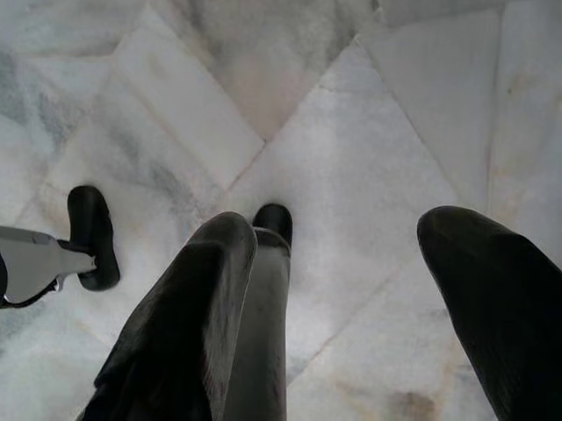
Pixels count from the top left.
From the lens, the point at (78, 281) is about 66.5 cm away.
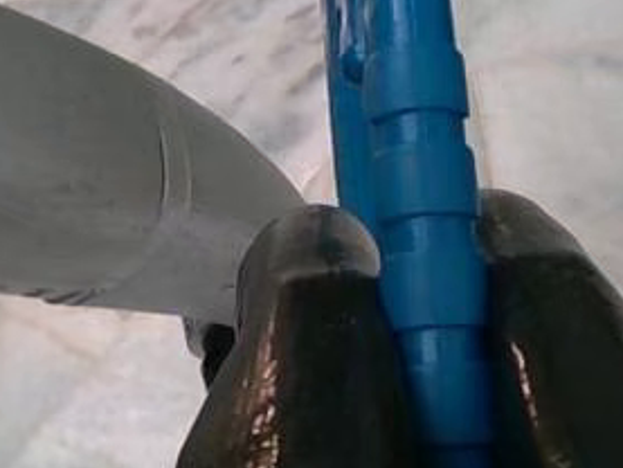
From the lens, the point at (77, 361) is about 95.8 cm away.
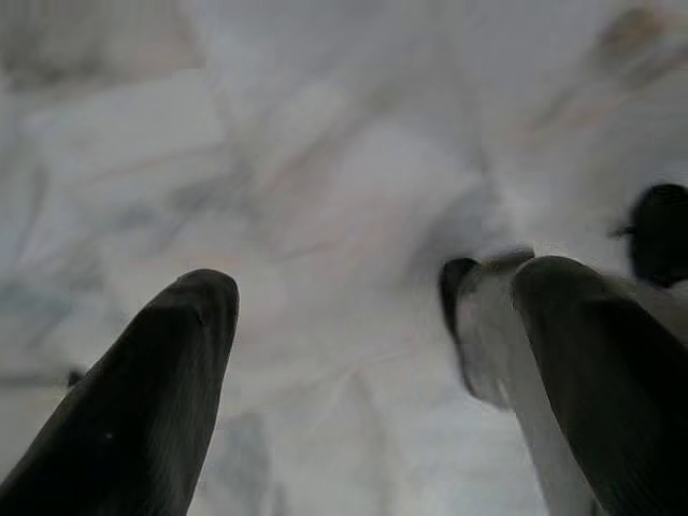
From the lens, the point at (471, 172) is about 58.7 cm away.
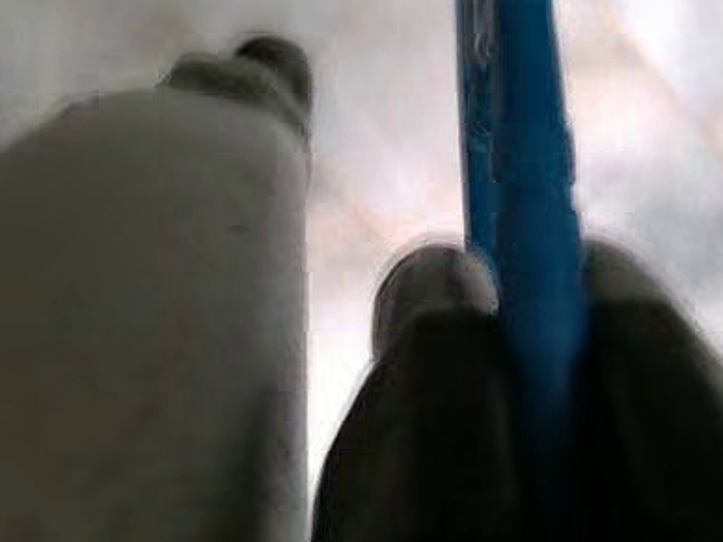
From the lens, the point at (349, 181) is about 57.1 cm away.
